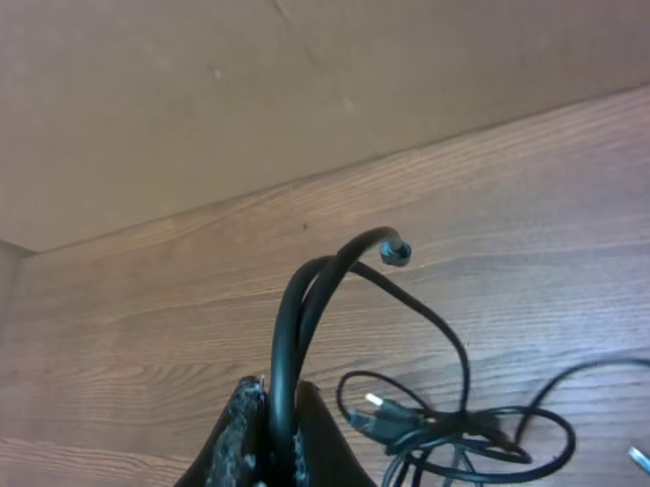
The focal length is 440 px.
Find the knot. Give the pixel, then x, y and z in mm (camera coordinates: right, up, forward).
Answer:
[457, 432], at (126, -181, 432)

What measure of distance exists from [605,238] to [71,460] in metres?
0.789

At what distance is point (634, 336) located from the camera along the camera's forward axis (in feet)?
1.301

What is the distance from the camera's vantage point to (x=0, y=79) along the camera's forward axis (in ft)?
1.477

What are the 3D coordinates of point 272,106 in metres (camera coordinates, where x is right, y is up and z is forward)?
(-0.060, 0.156, 0.495)

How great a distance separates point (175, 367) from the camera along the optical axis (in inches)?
24.73

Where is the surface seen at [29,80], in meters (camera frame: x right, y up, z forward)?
(-0.324, 0.179, 0.452)

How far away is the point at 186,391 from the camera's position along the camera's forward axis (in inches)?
23.80

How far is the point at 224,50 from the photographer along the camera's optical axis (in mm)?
420

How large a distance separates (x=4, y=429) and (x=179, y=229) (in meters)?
0.520

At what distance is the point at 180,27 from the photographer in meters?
0.394

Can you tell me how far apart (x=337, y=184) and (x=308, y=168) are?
1.91 inches

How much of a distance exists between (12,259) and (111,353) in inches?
17.92

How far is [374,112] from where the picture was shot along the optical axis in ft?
1.657

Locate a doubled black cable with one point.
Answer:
[305, 314]

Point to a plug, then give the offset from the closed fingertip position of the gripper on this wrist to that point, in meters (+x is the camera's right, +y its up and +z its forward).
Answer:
(385, 411), offset (0.070, -0.143, 0.373)

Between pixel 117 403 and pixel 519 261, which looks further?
pixel 117 403

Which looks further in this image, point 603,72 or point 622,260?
point 603,72

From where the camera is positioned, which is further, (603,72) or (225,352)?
(225,352)

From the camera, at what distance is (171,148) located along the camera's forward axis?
1.863 ft

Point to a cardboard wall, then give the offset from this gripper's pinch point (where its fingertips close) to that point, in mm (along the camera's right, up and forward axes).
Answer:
[133,94], offset (-206, 202, 378)
